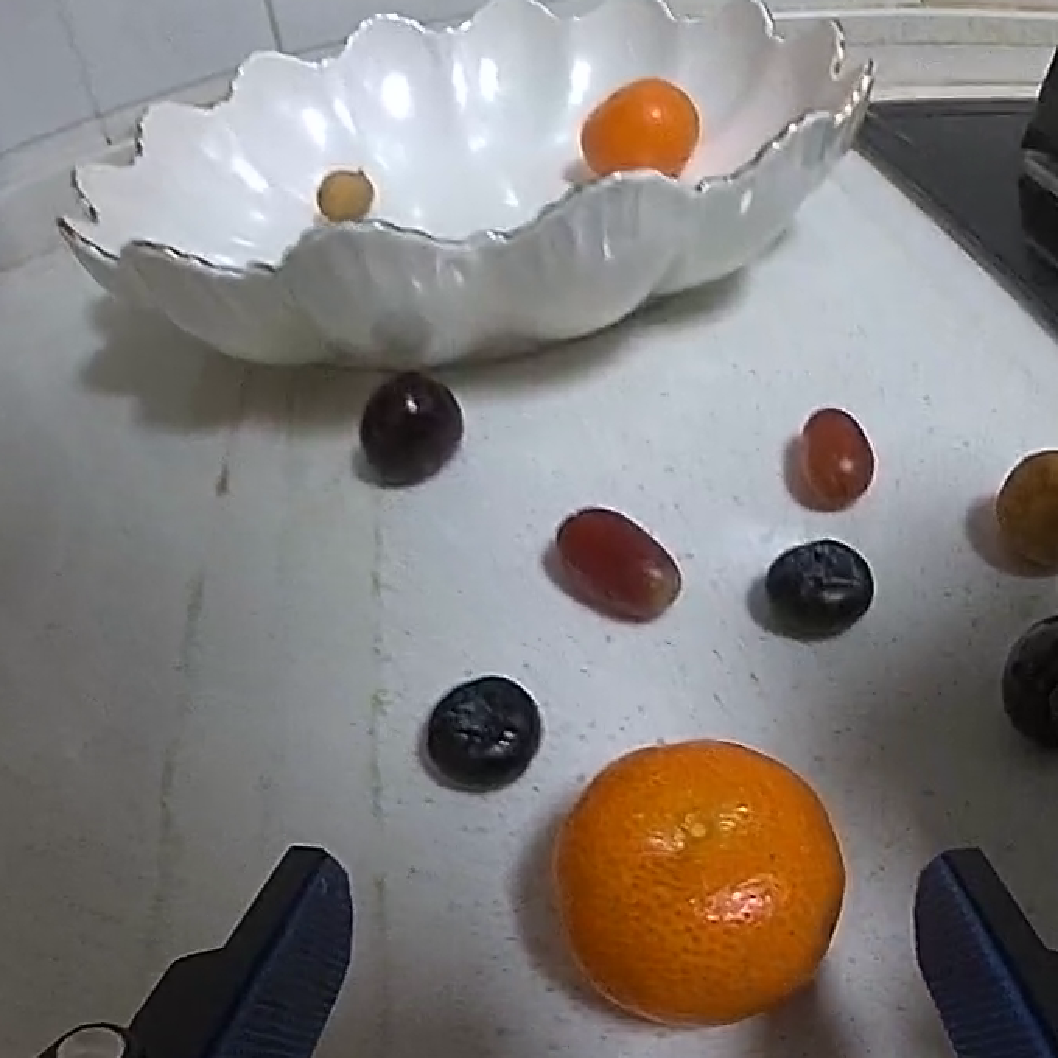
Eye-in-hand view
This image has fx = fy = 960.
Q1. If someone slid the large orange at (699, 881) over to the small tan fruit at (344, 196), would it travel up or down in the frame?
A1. up

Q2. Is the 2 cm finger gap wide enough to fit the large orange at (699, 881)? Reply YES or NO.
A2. NO

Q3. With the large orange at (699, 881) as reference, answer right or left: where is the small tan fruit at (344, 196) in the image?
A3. left

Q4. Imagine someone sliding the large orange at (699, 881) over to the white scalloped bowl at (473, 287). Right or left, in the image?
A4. left

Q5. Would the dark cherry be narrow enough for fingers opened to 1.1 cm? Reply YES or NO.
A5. NO

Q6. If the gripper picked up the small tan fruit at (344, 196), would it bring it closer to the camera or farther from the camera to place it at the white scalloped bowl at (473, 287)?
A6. closer

